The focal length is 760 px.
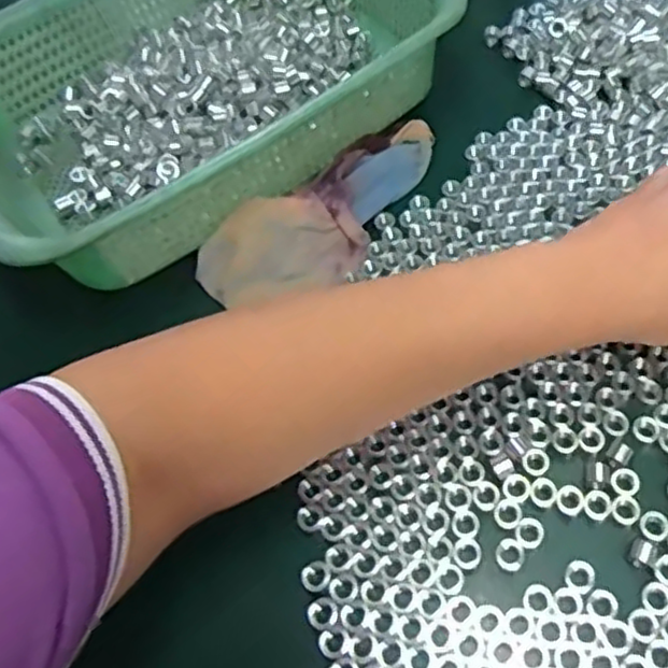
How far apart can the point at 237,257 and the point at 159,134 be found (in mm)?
104

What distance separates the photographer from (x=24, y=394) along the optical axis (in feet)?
0.960

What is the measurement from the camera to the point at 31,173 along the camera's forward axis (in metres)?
0.507

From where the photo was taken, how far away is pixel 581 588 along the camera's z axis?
1.048ft

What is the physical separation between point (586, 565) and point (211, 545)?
16.2cm

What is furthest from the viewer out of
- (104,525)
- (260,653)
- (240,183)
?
(240,183)

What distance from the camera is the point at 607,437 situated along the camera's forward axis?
34.7 cm

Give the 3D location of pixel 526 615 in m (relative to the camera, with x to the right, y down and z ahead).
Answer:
(0.080, 0.113, 0.321)

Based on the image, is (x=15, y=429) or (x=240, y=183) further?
(x=240, y=183)

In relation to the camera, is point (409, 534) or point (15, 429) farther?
point (409, 534)

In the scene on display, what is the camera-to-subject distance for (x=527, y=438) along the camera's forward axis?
13.97 inches

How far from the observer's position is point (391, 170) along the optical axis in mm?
437

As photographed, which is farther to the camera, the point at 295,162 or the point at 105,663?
the point at 295,162

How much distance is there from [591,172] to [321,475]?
227 millimetres

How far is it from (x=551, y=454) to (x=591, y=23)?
0.293 metres

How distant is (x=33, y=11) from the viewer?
492mm

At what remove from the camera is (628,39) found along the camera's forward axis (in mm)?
444

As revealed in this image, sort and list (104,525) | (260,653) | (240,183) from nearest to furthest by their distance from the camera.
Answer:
(104,525), (260,653), (240,183)

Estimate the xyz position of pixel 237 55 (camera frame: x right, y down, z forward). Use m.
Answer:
(-0.061, -0.177, 0.472)

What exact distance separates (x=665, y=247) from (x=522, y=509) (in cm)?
13.1

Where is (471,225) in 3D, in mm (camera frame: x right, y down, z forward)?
(79, -62, 422)

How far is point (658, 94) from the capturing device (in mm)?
430

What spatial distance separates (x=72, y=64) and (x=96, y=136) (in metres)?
0.071
